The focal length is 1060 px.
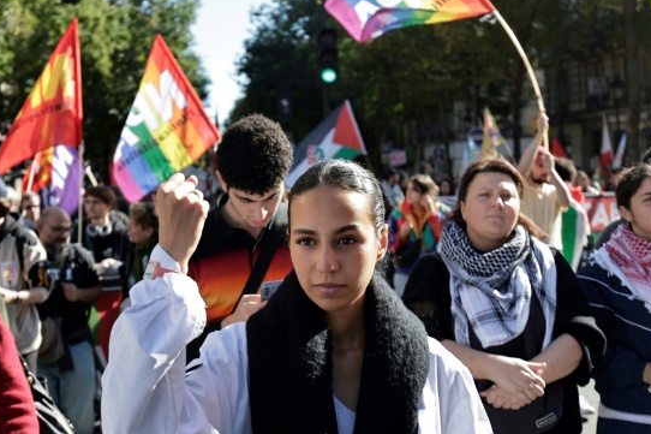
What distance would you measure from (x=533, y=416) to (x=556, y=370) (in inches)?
7.2

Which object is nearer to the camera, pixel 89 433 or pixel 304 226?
pixel 304 226

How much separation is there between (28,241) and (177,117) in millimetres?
2666

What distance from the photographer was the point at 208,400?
2.13m

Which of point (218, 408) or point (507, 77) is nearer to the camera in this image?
point (218, 408)

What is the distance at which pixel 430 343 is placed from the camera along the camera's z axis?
2.42 m

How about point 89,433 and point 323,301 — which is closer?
point 323,301

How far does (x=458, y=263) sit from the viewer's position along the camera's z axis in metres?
3.94

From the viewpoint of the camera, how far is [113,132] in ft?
152

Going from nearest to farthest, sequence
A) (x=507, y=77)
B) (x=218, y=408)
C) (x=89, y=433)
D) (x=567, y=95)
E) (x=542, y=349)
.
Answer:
(x=218, y=408), (x=542, y=349), (x=89, y=433), (x=507, y=77), (x=567, y=95)

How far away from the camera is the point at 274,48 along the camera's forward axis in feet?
175

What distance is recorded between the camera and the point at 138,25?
4539 centimetres

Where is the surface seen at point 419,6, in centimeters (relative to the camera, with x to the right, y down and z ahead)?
(68, -151, 766)

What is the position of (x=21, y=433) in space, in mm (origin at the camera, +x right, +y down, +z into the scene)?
(-940, 668, 3249)

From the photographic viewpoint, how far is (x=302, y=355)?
2186mm

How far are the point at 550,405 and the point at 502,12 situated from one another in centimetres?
2759

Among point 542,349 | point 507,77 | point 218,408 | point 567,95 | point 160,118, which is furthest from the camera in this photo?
point 567,95

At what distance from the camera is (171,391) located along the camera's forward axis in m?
2.00

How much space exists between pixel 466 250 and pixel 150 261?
206 cm

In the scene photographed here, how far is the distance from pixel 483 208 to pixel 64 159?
35.1 ft

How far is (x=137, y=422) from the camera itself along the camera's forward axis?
195 centimetres

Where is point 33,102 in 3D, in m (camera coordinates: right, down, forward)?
(-2.70, -1.05, 9.70)

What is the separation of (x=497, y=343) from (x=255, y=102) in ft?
168
